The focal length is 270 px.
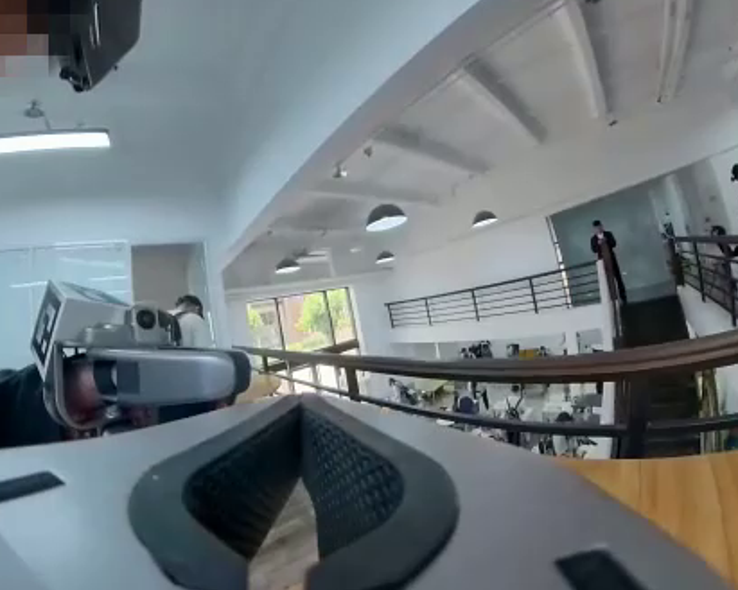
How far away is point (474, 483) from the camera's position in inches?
2.59

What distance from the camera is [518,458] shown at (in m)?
0.074

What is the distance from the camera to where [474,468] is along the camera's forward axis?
0.071 meters

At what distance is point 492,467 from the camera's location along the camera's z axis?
7.1 cm

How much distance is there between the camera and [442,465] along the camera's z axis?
7.3 centimetres

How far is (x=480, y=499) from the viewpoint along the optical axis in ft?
0.197

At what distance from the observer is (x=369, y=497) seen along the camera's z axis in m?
0.072

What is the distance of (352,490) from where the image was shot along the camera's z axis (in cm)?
7.8
